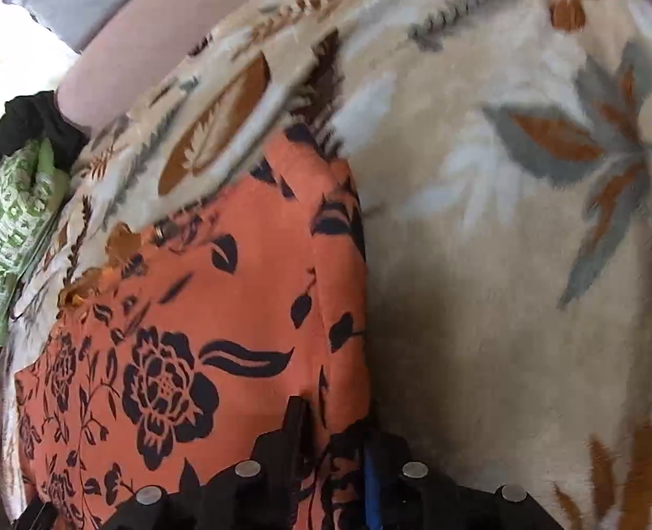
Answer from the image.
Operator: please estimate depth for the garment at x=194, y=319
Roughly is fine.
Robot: 6 inches from the camera.
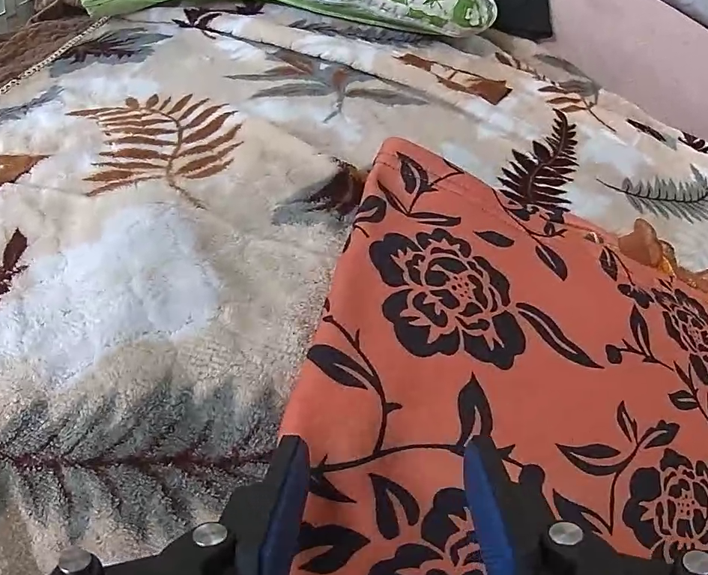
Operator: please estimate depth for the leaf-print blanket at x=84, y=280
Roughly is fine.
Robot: 8 inches from the camera.
